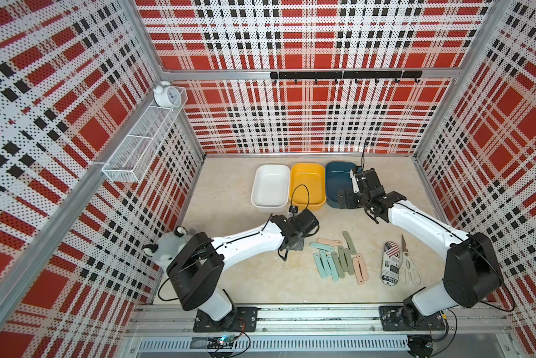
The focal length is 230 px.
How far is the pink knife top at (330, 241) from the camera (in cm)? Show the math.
Physical size ≈ 10.5 cm
Endpoints: (316, 239), (343, 243)
Size in pixels = √((343 − 316)² + (243 − 239)²) = 27 px
Distance from the camera = focal length × physical size ÷ size in pixels = 230 × 10.5 ÷ 27 = 89.4 cm
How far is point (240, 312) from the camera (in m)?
0.759
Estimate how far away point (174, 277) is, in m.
0.457
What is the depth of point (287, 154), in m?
1.322
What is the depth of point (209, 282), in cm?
43.0
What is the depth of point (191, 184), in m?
1.182
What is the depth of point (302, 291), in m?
0.809
